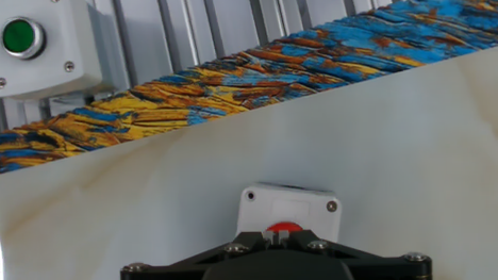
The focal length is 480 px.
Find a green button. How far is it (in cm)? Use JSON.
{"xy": [18, 36], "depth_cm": 34.5}
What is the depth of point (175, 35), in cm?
42.6
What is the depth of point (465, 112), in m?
0.41
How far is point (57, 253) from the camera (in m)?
0.41
